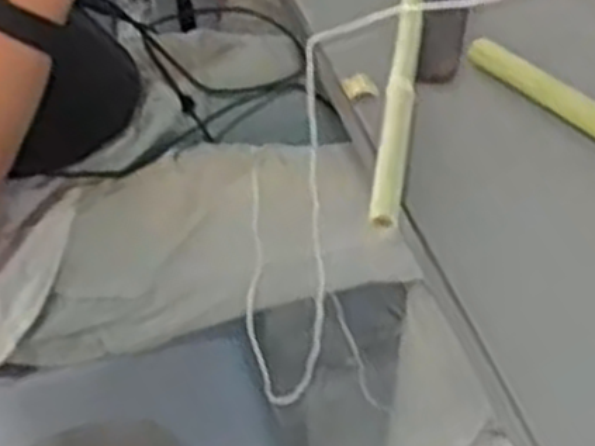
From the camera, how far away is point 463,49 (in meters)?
0.665

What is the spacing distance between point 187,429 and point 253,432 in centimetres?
6.6

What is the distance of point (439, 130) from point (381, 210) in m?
0.092

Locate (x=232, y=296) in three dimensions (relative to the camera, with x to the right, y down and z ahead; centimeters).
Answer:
(-5.4, 6.3, 100.4)

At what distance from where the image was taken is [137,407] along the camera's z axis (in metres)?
1.116

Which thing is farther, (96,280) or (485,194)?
(96,280)

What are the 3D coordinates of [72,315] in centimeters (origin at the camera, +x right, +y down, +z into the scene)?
(-18.0, 7.5, 96.6)

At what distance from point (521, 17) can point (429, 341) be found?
0.527 m

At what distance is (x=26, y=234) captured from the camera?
0.953 m

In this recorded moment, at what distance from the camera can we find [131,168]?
99.0 centimetres

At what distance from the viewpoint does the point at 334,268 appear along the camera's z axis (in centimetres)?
102.5

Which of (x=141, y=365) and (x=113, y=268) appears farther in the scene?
(x=141, y=365)

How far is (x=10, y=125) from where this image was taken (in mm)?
824

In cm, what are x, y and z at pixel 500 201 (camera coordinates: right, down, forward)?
(10.4, -1.1, 56.9)

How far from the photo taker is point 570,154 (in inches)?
22.89

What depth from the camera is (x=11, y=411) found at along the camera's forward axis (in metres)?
1.088

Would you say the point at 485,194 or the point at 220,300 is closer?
the point at 485,194

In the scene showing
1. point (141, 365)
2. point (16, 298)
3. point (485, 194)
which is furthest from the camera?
point (141, 365)

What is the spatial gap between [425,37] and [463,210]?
0.487ft

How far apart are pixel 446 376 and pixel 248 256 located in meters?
0.310

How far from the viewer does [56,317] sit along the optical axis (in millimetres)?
962

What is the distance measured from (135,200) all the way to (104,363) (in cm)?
18.4

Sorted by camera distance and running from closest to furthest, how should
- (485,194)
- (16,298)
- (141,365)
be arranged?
(485,194) → (16,298) → (141,365)
